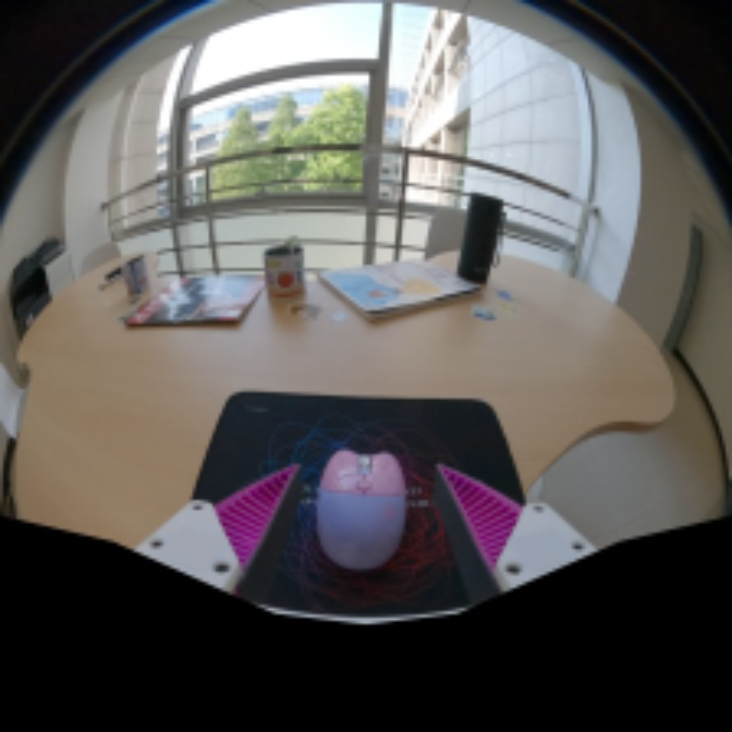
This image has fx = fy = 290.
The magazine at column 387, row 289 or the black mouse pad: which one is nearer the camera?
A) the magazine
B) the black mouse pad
B)
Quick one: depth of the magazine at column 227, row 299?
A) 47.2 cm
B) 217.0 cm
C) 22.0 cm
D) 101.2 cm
A)
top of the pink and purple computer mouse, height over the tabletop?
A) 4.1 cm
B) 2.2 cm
A)
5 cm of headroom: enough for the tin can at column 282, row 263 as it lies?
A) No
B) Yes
A)
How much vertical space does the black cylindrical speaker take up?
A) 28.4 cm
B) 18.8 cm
B)
